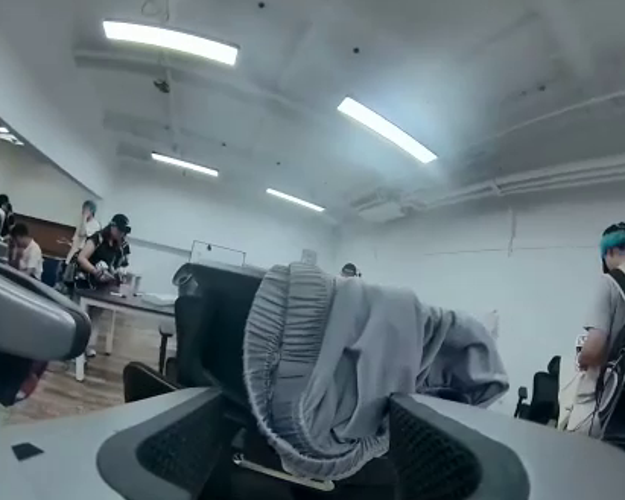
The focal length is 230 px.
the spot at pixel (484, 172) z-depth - 2725 millimeters
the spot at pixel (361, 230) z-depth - 5401 millimeters
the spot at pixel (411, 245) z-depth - 3958 millimeters
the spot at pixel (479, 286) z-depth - 2677 millimeters
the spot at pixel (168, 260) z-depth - 4660 millimeters
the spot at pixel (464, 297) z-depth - 2821 millimeters
